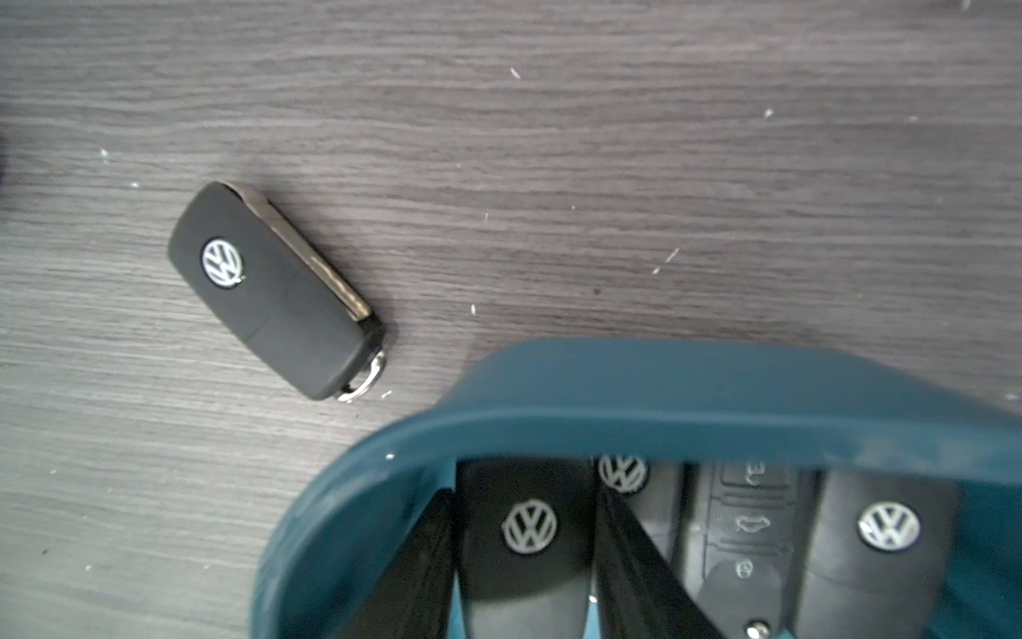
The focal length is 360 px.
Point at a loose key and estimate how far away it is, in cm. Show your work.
Pixel: (277, 298)
Opposite edges: (232, 334), (317, 251)
Span in pixels = √((317 - 232)² + (334 - 251)²) = 119 px
Real span ≈ 3.4 cm
Depth = focal length · real span / span in pixels = 360 · 3.4 / 119 = 10.3 cm
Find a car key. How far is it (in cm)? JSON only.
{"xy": [526, 575], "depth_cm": 7.8}
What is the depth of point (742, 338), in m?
0.103
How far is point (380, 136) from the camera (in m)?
0.103
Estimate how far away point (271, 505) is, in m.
0.138
